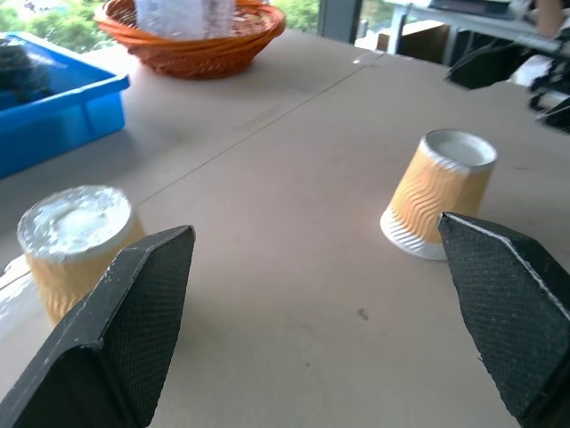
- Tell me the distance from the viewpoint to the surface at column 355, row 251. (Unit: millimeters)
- 284 millimeters
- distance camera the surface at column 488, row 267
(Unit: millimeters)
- 79 millimeters
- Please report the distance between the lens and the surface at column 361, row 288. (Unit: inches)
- 10.1 inches
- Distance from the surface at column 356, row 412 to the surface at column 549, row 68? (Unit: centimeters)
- 28.5 centimeters
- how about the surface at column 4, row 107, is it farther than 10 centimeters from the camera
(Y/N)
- Y
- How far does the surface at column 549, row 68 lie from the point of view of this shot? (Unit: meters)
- 0.265 meters
